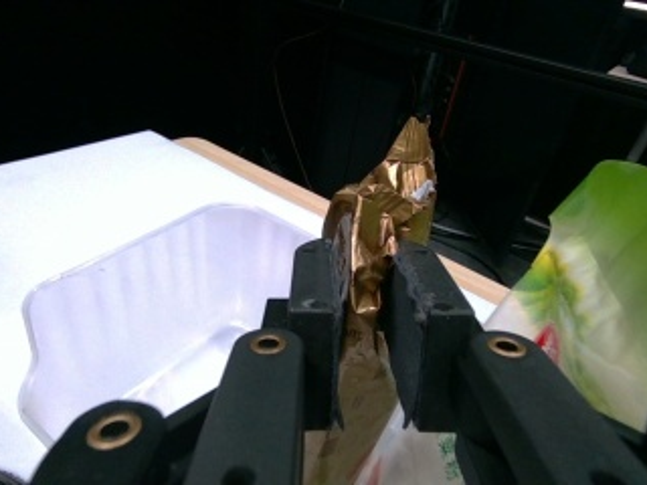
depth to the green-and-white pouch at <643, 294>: 0.3 ft
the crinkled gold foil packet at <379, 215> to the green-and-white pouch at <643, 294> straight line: 0.2 ft
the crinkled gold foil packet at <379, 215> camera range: 0.3 ft
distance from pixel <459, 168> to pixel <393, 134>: 1.7 ft
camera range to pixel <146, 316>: 0.8 ft
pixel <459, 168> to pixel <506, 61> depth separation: 2.7 ft
